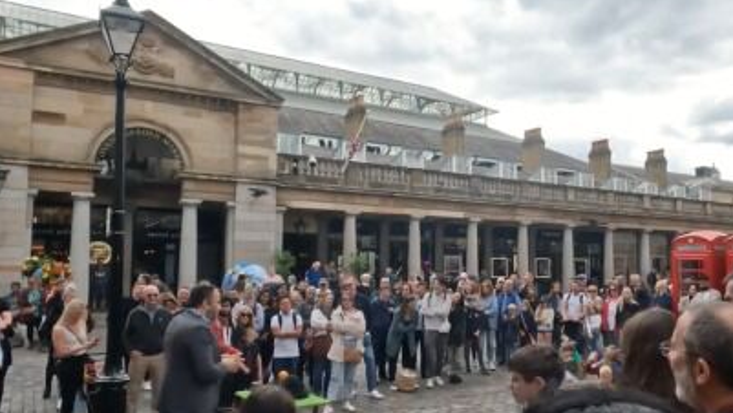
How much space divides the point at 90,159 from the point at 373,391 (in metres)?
15.0

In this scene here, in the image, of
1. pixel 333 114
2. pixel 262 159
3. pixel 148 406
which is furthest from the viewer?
pixel 333 114

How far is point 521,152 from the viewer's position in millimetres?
37268

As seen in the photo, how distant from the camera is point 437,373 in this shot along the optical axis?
11194 mm

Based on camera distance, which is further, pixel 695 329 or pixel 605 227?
pixel 605 227

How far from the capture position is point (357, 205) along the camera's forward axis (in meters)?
25.4

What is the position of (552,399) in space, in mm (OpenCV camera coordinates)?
(318, 330, 952)

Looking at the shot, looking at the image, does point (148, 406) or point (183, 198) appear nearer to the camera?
point (148, 406)

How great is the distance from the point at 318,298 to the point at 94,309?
12.7 m

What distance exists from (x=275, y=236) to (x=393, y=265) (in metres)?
7.53

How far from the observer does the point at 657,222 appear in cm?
3264

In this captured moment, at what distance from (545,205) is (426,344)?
2003cm

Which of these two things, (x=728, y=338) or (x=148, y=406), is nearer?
(x=728, y=338)

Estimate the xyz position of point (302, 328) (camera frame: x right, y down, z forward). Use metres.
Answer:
(-1.06, 2.09, 10.20)

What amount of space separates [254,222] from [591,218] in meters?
18.2

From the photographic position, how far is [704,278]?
17575 mm

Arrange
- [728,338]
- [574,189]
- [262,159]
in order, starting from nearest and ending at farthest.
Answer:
[728,338] < [262,159] < [574,189]

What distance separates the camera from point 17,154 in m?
19.9

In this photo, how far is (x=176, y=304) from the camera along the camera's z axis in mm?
11037

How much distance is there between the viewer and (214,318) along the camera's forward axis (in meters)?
7.49

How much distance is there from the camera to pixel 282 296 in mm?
10439

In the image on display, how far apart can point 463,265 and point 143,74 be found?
1663 centimetres

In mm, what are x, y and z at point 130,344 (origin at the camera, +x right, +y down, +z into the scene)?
(-3229, 1934, 8644)
